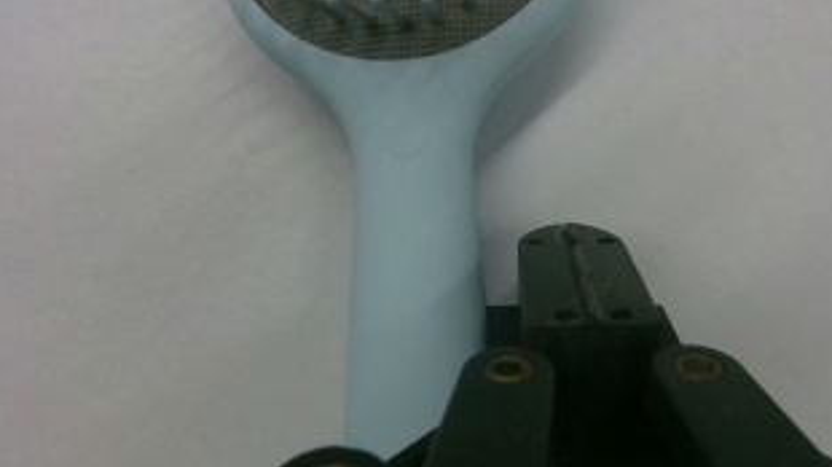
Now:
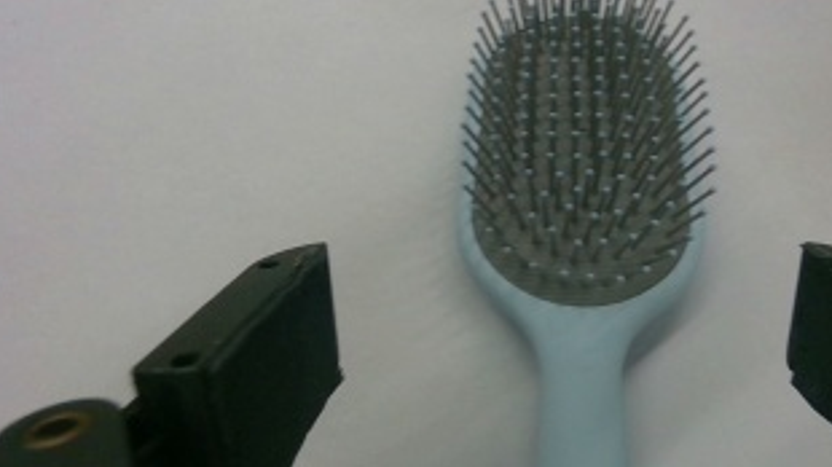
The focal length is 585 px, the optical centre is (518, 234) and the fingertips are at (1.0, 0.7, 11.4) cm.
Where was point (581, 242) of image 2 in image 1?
out of view
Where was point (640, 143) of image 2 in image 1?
out of view
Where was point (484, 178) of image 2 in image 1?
out of view
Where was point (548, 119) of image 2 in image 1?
out of view
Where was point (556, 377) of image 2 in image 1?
[371, 167]
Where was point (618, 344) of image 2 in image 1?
[461, 112]
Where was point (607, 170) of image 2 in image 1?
out of view
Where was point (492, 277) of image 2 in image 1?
[266, 28]
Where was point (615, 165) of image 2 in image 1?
out of view
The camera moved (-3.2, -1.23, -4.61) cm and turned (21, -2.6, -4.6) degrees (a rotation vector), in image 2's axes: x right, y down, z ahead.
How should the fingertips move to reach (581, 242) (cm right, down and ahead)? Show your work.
Same point in image 1: out of view, so can't triangulate
Depth by eye ≈ 15.8 cm
Right of the camera = (x - centre x) · depth / focal length = (581 - 518) · 15.8 / 585 = 1.7 cm
Down from the camera = (y - centre y) · depth / focal length = (242 - 234) · 15.8 / 585 = 0.2 cm
From the fingertips = (right, down, depth) - fingertips = (1.7, 0.2, 15.8) - (1.0, 0.7, 11.4) = (0.7, -0.5, 4.4) cm
Between the fingers? no
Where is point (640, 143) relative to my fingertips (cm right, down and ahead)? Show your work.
Same point in image 1: out of view, so can't triangulate
Depth by eye ≈ 17.2 cm
Right of the camera = (x - centre x) · depth / focal length = (640 - 518) · 17.2 / 585 = 3.6 cm
Down from the camera = (y - centre y) · depth / focal length = (143 - 234) · 17.2 / 585 = -2.7 cm
From the fingertips = (right, down, depth) - fingertips = (3.6, -2.7, 17.2) - (1.0, 0.7, 11.4) = (2.6, -3.4, 5.8) cm
Between the fingers? no
